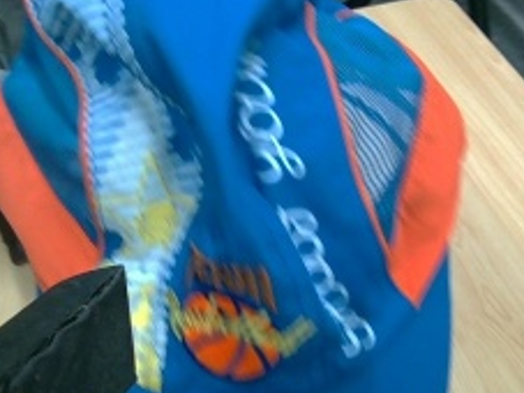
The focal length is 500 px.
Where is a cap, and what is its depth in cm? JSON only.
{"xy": [222, 139], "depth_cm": 12.8}
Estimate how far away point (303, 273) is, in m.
0.142
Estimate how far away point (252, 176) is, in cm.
13.6
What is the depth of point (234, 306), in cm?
14.7
